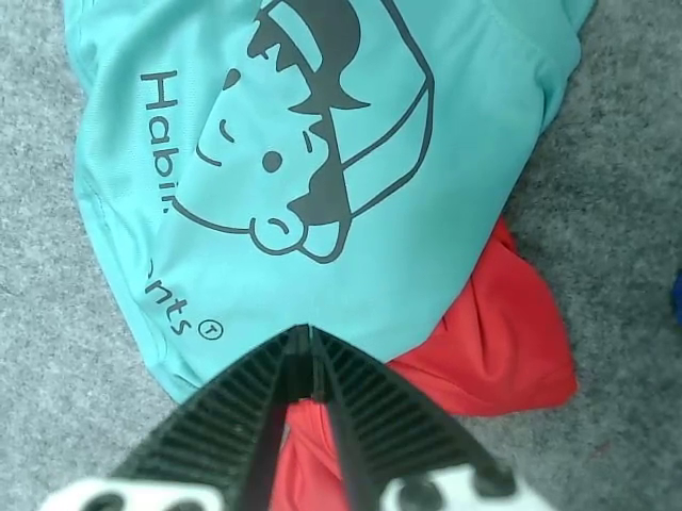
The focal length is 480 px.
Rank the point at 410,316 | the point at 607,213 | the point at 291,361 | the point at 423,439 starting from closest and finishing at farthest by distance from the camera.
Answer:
the point at 423,439, the point at 291,361, the point at 410,316, the point at 607,213

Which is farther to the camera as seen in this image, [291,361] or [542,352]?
[542,352]

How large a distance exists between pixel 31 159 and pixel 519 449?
0.302 m

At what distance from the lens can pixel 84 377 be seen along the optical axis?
10.55 inches

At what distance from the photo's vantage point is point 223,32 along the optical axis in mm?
218

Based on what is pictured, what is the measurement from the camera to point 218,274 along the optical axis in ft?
0.725

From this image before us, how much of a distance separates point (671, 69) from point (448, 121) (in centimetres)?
12.1

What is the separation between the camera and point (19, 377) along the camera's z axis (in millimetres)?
270

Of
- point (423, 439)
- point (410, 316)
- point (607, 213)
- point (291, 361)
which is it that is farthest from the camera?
point (607, 213)

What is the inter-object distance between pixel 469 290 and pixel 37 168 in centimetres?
23.1

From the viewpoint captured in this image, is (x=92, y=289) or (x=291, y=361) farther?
(x=92, y=289)

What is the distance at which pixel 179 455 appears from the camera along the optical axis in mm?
84

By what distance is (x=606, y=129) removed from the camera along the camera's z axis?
238 mm

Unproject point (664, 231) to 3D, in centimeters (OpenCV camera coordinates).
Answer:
(16.3, -1.2, 24.1)

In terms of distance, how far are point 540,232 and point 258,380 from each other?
0.613 ft

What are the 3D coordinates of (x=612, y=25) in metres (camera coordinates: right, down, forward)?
(0.132, -0.112, 0.233)

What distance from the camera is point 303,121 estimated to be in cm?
21.0

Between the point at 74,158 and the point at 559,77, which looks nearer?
the point at 559,77

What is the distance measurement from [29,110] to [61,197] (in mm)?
48

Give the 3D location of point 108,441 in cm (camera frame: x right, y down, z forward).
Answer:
(-12.9, 10.4, 27.1)

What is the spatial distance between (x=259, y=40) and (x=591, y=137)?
166 mm

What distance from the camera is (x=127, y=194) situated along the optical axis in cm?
23.7

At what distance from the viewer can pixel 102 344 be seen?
26.5 cm
